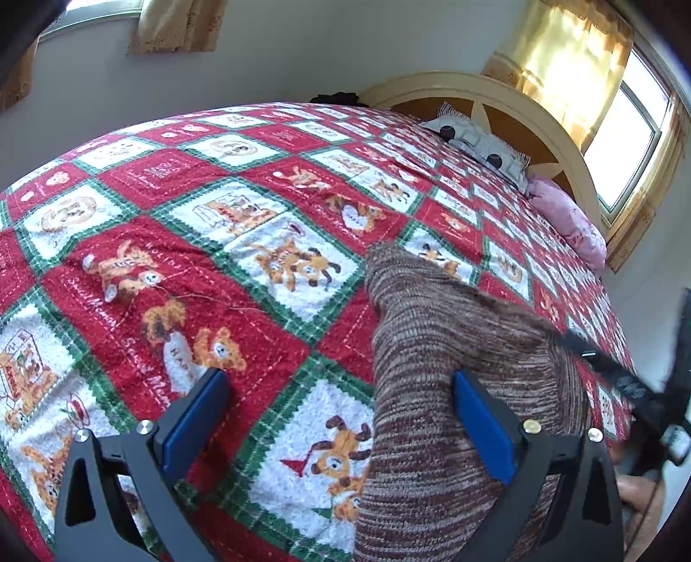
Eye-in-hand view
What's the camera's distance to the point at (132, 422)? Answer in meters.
0.075 meters

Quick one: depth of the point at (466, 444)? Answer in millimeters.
85 millimeters

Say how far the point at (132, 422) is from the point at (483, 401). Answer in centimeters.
13.7 centimeters

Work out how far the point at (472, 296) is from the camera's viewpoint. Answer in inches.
6.0 inches

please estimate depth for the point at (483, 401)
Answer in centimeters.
7.9 centimeters

